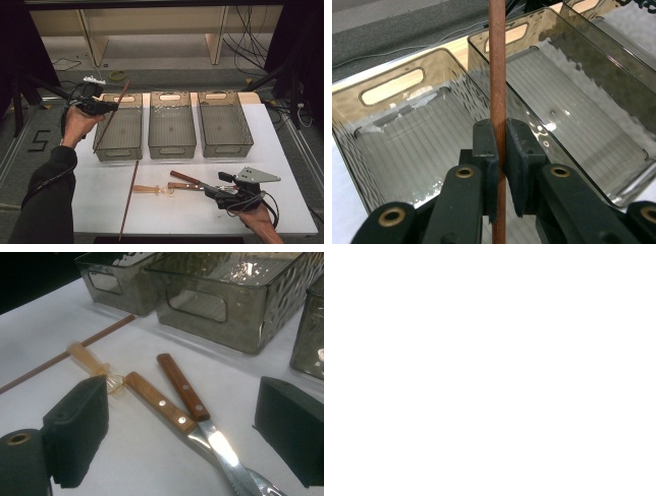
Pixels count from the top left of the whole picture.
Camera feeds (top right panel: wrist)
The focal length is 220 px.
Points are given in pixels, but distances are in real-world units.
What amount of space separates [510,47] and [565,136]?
0.562 feet

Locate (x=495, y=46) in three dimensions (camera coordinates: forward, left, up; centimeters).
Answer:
(9.3, -0.1, 3.2)

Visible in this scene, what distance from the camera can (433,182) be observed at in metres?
0.265

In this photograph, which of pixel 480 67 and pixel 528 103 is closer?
pixel 480 67

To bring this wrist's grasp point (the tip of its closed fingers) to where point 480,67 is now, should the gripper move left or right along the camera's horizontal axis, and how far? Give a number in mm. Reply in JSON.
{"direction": "left", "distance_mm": 21}

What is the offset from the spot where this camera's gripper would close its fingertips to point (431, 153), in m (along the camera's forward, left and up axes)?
(0.168, 0.084, -0.034)

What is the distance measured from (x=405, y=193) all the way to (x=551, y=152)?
0.577 feet

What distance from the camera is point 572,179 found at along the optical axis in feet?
0.218

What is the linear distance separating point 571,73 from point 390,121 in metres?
0.296

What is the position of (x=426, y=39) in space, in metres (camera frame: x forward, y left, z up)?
(1.365, 0.427, 0.516)

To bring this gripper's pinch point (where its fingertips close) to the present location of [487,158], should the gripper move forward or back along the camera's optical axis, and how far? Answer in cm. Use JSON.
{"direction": "back", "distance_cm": 3.9}

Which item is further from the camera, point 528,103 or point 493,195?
point 528,103

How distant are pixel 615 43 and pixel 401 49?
126.3 centimetres

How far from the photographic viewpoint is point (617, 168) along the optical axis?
0.308m

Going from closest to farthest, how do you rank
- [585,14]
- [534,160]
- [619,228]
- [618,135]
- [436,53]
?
[619,228] → [534,160] → [436,53] → [618,135] → [585,14]

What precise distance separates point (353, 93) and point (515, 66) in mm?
248

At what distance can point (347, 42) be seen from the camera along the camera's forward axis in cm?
126.9

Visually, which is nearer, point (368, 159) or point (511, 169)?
point (511, 169)

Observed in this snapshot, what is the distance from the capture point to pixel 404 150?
0.922 feet

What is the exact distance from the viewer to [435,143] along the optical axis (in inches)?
11.44

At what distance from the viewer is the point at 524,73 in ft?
1.224

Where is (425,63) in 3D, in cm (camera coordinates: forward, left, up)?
(27.8, 8.8, 7.5)

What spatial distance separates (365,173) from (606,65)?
1.106 ft

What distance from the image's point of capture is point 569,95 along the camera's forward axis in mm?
361

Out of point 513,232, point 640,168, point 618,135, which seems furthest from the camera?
point 618,135

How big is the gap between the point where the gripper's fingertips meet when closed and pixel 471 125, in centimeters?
20.0

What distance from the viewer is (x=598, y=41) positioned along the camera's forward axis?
33.0 cm
